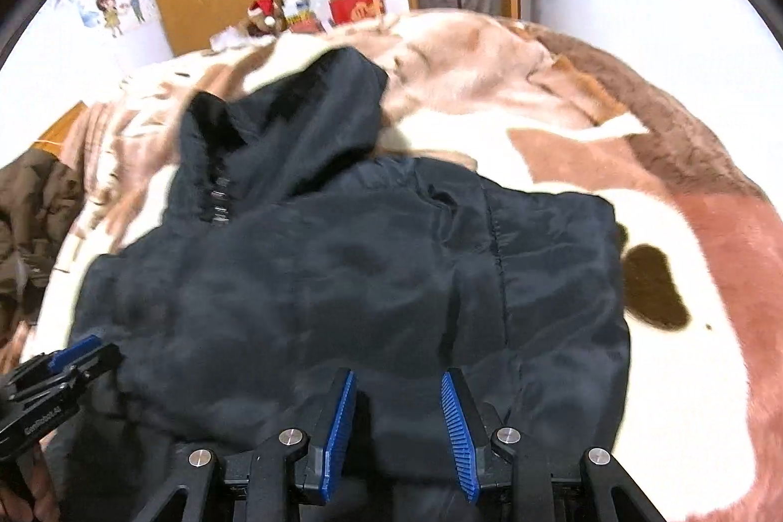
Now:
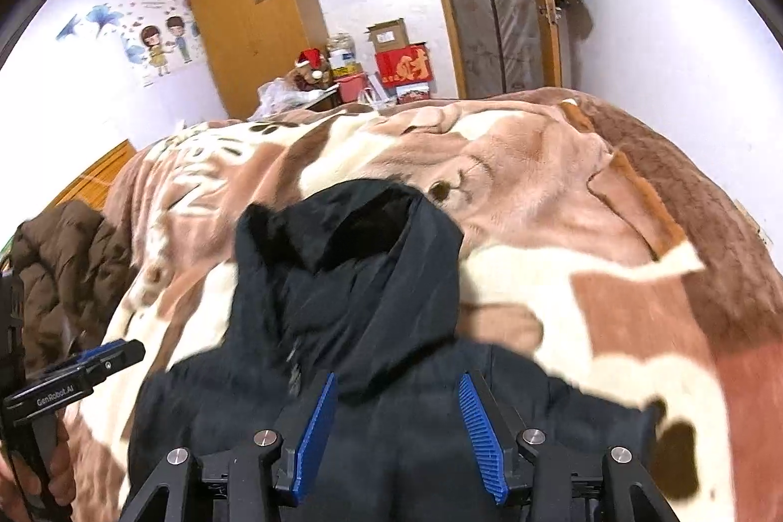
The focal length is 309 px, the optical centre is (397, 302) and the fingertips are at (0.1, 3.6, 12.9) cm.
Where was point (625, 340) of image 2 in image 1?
[568, 174]
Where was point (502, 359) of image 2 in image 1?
[429, 167]
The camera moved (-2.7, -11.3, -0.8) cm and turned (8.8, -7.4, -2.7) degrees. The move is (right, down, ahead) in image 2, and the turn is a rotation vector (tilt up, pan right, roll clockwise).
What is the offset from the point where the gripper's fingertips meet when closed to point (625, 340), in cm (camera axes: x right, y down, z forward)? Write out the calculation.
Match in image 1: (568, 174)
Lens distortion: too large to triangulate
Depth by eye ≈ 23.9 cm
Right of the camera ≈ 22.2 cm
Down from the camera ≈ 3.7 cm
Offset = (right, down, depth) - fingertips = (22.2, 3.7, 23.9) - (0.1, 3.6, 12.9) = (22.1, 0.1, 11.0) cm
Between the fingers? no
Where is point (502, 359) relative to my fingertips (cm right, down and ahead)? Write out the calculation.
Match in image 1: (429, 167)
Lens distortion: too large to triangulate
Depth by eye ≈ 22.8 cm
Right of the camera ≈ 8.3 cm
Down from the camera ≈ 4.4 cm
Offset = (right, down, depth) - fingertips = (8.3, 4.4, 22.8) - (0.1, 3.6, 12.9) = (8.2, 0.8, 9.9) cm
Between the fingers? no
